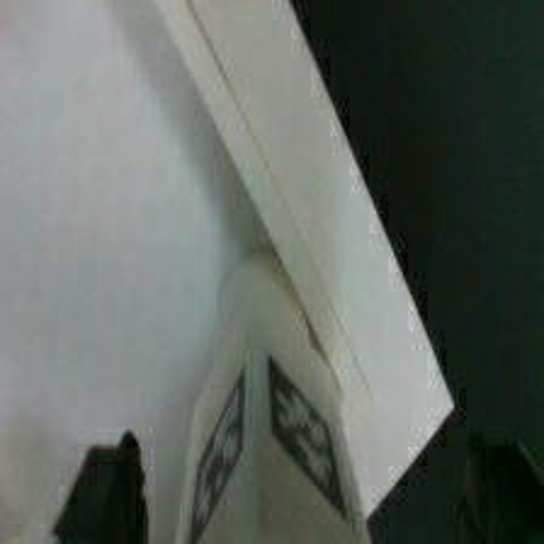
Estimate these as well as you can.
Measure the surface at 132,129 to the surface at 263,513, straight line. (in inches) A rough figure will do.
4 inches
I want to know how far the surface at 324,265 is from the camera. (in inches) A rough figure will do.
5 inches
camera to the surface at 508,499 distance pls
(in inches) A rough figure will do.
3 inches
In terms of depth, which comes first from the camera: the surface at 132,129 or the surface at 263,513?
The surface at 263,513
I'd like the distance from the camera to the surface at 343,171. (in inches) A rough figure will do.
4 inches
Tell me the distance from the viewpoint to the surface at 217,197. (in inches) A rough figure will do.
5 inches
